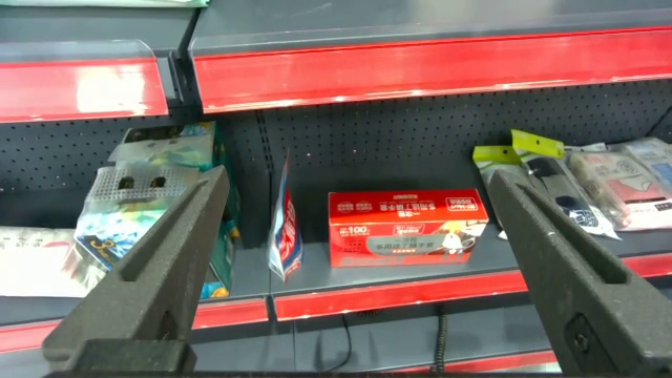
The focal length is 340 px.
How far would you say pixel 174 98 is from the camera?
0.250 m

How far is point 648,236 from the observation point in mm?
626

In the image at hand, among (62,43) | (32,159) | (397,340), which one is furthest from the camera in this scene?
(397,340)

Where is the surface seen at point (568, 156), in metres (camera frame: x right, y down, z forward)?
(0.501, -0.081, 0.731)

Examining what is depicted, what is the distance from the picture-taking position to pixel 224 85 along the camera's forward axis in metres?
0.248

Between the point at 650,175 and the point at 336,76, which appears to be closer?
the point at 336,76

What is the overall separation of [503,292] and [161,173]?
578mm

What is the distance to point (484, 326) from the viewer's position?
90.5 cm

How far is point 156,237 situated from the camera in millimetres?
92

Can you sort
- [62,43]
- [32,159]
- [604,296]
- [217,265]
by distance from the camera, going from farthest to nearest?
[32,159], [217,265], [62,43], [604,296]

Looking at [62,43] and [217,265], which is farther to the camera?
[217,265]

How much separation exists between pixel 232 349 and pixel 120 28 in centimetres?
81.5

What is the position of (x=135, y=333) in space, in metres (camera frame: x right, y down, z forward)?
(-0.039, 0.027, 0.066)

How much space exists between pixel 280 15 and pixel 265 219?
1.441 ft

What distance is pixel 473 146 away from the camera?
2.478 feet

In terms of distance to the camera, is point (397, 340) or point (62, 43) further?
point (397, 340)

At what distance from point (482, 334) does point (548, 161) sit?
0.483 m

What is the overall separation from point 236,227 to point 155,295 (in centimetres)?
56.3

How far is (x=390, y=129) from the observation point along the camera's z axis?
70.5cm

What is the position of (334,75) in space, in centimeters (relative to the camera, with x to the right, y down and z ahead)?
(-0.1, -8.9, 25.4)

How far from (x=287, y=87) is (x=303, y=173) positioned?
481 mm

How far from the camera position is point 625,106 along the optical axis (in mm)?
726

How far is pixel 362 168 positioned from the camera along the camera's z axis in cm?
74.4
